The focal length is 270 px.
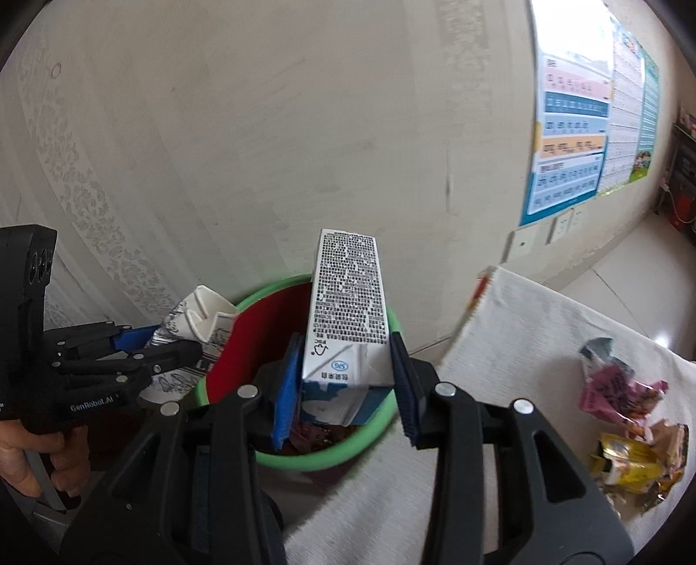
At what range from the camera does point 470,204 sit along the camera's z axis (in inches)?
15.48

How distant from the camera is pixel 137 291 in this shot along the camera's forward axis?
31.3cm

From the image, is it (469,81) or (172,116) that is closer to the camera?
(172,116)

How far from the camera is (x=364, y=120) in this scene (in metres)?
0.267

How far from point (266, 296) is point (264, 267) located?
0.135 ft

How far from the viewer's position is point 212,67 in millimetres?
180

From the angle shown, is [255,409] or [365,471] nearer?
[255,409]

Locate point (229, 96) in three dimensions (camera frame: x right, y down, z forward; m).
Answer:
(-0.118, -0.178, 0.208)

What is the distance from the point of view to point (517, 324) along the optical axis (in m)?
0.272

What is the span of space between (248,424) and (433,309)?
1.752 ft

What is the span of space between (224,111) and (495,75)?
0.351 metres

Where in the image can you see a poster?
(573, 130)

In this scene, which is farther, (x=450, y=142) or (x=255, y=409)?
(x=450, y=142)

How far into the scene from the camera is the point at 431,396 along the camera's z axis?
0.246 feet

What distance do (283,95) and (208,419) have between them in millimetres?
278

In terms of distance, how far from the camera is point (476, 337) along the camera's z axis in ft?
0.896

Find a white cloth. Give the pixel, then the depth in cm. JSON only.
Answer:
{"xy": [522, 330], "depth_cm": 26.4}

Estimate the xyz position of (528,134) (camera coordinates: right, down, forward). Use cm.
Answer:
(30.5, -23.2, 32.7)

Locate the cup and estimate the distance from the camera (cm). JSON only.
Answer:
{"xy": [195, 322], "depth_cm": 16.0}

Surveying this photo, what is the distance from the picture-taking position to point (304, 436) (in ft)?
1.187
